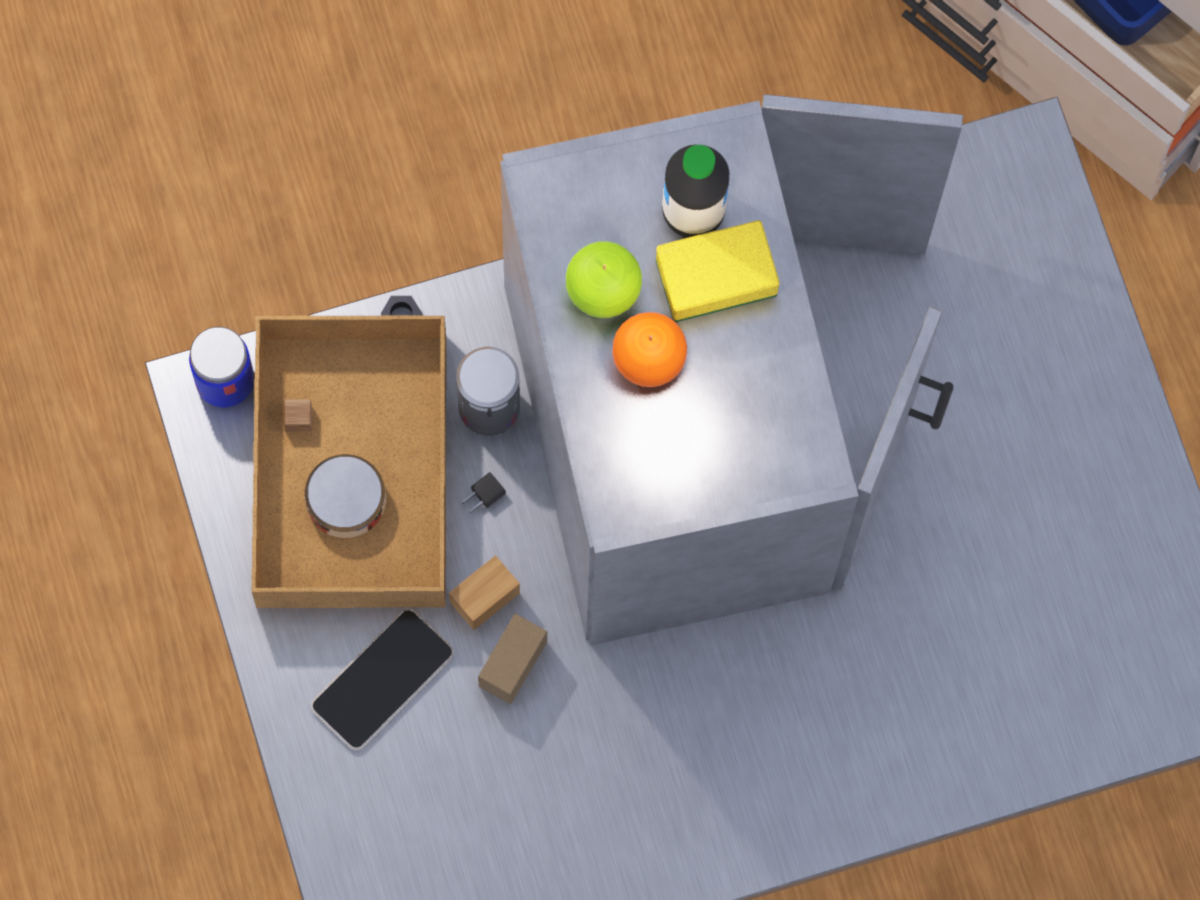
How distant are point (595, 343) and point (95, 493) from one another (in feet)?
4.68

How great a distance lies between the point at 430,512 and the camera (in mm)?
4318

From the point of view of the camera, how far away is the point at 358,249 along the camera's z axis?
5.30 metres

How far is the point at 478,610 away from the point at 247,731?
37.73 inches

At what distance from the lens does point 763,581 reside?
4.18m

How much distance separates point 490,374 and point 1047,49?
3.798 ft

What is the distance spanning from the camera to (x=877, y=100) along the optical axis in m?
5.37

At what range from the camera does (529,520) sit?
4320mm

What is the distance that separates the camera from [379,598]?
4252mm

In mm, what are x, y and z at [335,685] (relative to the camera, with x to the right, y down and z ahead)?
(-278, 247, 4261)

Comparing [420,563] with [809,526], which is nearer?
[809,526]

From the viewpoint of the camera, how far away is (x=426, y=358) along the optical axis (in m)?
4.36

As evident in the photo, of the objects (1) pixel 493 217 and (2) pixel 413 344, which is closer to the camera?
(2) pixel 413 344

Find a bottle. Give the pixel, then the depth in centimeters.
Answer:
[695,190], 386.8 centimeters

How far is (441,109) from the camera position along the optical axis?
5.36 meters

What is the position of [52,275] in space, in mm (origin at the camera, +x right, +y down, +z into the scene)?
(-713, -227, 5287)

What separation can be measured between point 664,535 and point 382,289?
1.46 meters

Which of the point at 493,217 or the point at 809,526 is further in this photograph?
the point at 493,217

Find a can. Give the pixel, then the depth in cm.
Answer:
[345,496], 428.5 cm
